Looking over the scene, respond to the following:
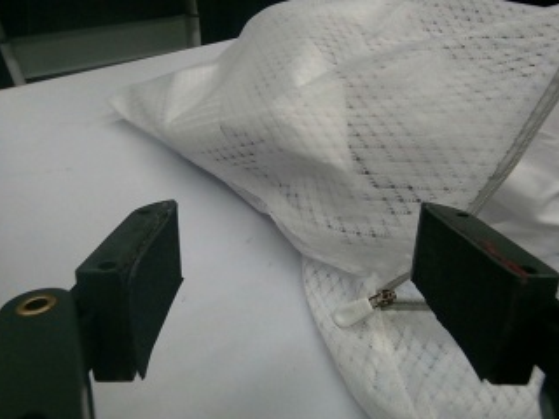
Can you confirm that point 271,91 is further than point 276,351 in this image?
Yes

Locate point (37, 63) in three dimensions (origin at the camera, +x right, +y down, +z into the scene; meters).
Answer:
(-0.917, -0.553, 1.385)

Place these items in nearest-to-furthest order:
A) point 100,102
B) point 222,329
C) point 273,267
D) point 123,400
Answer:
point 123,400
point 222,329
point 273,267
point 100,102

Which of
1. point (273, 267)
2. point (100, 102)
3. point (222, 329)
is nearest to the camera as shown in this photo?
point (222, 329)

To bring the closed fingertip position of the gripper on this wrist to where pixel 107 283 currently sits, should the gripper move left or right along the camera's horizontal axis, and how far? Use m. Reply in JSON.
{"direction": "left", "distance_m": 0.036}

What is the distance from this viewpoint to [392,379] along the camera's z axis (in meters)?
0.169

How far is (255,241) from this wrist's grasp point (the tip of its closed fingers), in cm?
11.7

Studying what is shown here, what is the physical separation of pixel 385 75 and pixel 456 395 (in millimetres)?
156

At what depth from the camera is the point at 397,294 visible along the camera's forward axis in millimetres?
199

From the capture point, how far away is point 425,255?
9.9 centimetres

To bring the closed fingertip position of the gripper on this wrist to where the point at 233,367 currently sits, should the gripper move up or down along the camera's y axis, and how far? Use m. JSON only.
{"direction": "down", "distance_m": 0.063}

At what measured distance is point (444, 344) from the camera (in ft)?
0.599

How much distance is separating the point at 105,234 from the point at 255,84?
0.421 feet

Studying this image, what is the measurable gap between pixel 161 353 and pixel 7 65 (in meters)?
1.602

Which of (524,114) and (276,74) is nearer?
(524,114)

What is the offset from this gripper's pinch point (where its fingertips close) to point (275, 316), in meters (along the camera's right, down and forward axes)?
(-0.007, 0.046, 0.076)

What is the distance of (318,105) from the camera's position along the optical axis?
0.203 m

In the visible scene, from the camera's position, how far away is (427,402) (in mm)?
163

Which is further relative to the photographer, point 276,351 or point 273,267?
point 273,267

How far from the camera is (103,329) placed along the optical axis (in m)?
0.070

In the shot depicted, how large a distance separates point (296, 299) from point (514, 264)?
0.135 m

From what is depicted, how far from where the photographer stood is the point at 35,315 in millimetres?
63

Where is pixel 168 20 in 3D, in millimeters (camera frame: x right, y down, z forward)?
(-471, -803, 1580)

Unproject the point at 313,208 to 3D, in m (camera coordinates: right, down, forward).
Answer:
(0.018, 0.000, 0.210)

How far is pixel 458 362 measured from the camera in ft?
0.581

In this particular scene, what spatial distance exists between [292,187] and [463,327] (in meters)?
0.141

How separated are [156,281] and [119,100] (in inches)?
11.40
